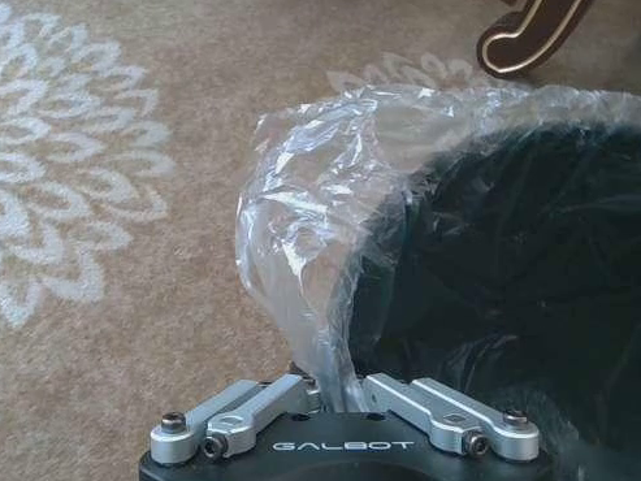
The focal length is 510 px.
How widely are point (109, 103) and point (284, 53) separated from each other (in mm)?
234

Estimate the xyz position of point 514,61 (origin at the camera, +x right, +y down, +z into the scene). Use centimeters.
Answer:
(26.8, -24.7, 72.4)

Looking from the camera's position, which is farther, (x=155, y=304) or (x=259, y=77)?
(x=259, y=77)

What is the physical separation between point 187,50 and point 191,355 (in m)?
0.396

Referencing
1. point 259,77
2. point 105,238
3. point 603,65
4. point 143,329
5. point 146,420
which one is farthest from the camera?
point 603,65

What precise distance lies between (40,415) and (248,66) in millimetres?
453

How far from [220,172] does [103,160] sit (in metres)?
0.117

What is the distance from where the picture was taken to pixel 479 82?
746 millimetres

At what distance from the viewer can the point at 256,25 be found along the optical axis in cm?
68.9

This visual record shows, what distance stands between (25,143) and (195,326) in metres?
0.261

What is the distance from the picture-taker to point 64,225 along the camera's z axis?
0.458m

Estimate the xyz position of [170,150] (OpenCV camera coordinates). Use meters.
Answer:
(-0.157, -0.095, 0.535)

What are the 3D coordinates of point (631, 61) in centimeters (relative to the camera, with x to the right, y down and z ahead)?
(50.7, -29.2, 86.0)

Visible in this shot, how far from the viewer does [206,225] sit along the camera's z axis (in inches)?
19.43

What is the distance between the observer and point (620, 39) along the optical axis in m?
0.892

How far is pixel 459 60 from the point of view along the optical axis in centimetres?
74.9

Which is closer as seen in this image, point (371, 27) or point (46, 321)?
point (46, 321)

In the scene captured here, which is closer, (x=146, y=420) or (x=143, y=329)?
(x=146, y=420)

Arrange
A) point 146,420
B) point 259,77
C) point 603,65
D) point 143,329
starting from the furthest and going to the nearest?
point 603,65, point 259,77, point 143,329, point 146,420

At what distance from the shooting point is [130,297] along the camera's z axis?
0.435 meters

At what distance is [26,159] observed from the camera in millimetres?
488

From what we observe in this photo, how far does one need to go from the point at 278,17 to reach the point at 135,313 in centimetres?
47.5

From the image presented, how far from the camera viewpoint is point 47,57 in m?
0.569
